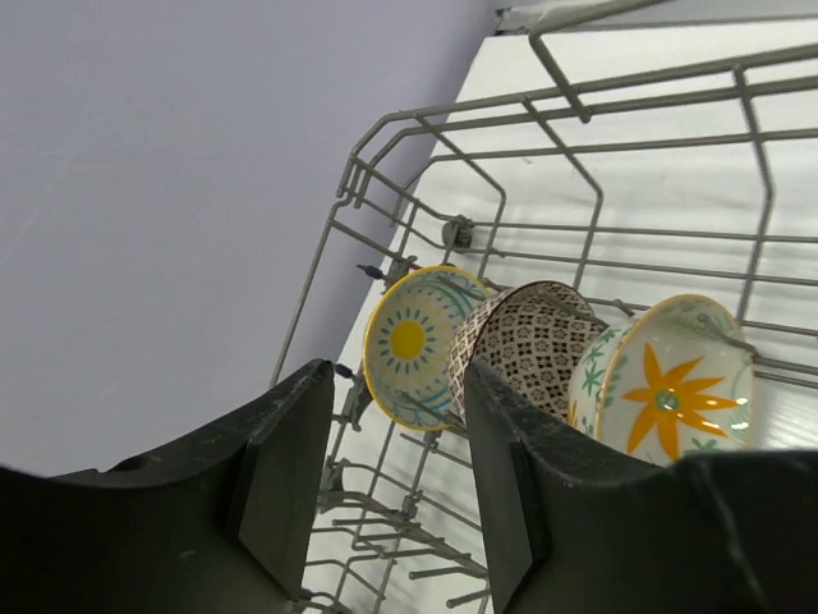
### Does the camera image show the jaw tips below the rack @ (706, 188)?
yes

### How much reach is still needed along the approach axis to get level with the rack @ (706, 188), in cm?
20.8 cm

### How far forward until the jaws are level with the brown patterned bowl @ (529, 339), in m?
0.122 m

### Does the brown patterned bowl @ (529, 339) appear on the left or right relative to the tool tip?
right

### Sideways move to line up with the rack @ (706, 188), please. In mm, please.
right by 215 mm

